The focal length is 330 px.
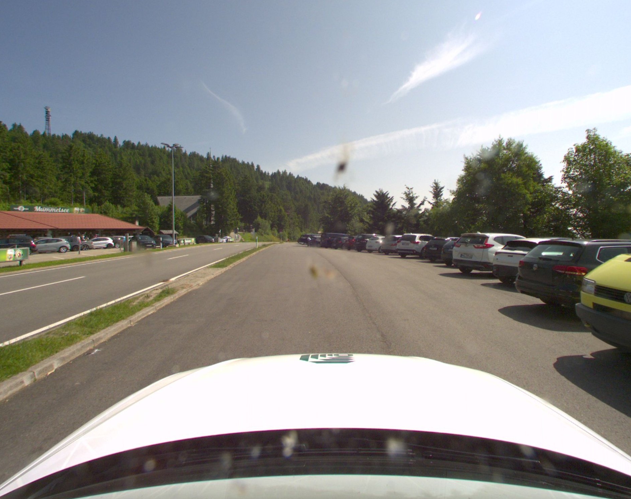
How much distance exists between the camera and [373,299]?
736 cm

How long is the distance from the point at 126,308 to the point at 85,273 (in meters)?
8.91

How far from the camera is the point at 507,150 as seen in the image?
23.5m

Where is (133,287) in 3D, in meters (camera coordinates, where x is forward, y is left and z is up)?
(9.35, 5.10, -1.04)

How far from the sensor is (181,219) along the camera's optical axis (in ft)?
259

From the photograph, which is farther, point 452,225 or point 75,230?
point 75,230

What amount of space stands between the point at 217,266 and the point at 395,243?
15262mm

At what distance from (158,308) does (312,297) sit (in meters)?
3.26

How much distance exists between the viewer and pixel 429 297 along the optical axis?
773 cm

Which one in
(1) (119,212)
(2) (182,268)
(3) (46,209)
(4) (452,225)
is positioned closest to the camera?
(2) (182,268)

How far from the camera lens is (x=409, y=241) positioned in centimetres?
2171

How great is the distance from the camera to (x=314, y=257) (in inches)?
813

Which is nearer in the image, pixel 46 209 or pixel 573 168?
pixel 573 168

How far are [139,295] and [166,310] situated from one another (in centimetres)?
148

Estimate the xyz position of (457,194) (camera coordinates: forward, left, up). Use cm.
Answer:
(2716, -1204, 458)

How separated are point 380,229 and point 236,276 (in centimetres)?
3368

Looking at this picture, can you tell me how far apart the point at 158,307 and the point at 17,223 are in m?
61.7

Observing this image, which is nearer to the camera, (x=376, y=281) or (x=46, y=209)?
(x=376, y=281)

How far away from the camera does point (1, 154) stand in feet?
234

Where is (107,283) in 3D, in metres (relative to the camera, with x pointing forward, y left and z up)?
(10.26, 6.38, -1.01)

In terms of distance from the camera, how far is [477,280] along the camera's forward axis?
10.7 m

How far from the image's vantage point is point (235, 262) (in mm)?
16157

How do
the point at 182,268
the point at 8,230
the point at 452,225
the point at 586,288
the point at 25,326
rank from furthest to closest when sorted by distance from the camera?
the point at 8,230, the point at 452,225, the point at 182,268, the point at 25,326, the point at 586,288
